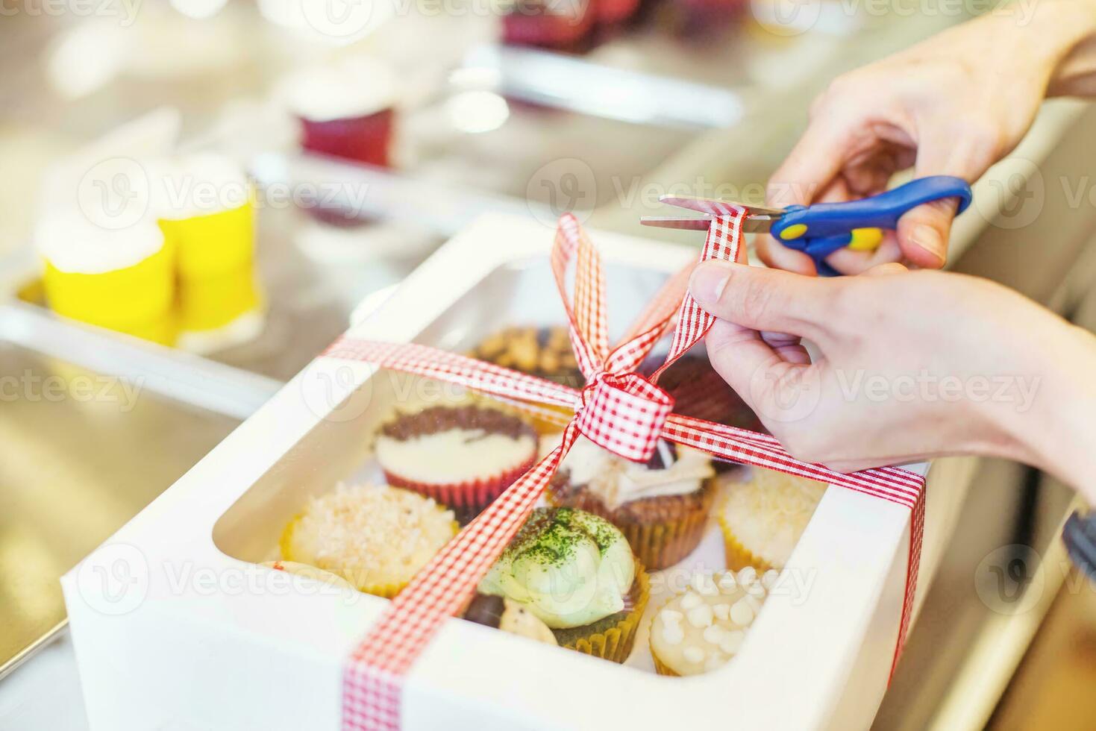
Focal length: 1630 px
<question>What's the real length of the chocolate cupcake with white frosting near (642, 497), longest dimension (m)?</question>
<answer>0.063 meters.</answer>
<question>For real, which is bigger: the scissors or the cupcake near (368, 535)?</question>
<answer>The scissors.</answer>
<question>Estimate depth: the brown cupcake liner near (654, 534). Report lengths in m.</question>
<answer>0.645 meters.</answer>
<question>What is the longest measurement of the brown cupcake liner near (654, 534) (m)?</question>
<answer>0.064 meters.</answer>
